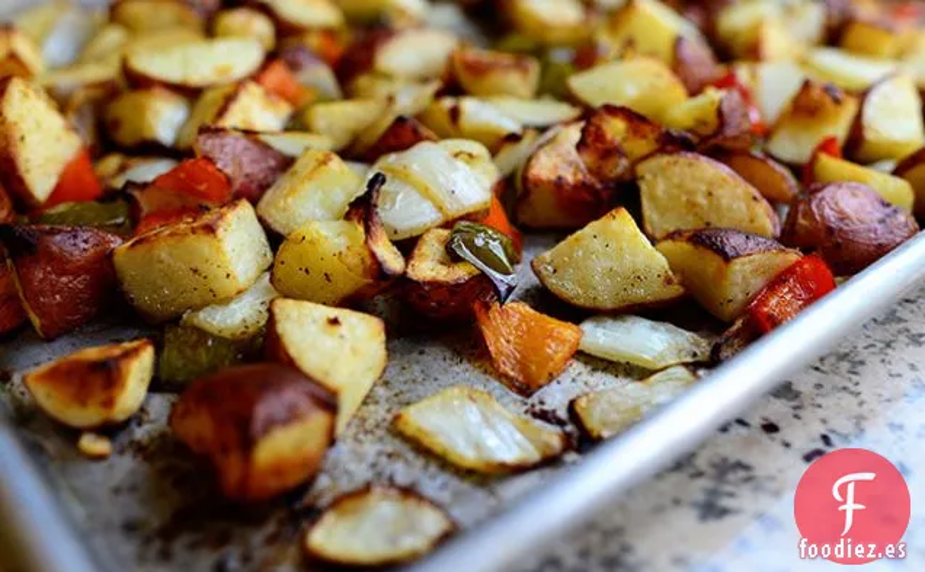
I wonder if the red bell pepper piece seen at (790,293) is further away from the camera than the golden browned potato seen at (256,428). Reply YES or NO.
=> YES
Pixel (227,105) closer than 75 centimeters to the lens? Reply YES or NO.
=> YES
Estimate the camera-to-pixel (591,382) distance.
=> 35.9 centimeters
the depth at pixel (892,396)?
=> 36.1 centimeters
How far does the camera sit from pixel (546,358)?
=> 35.8 centimeters
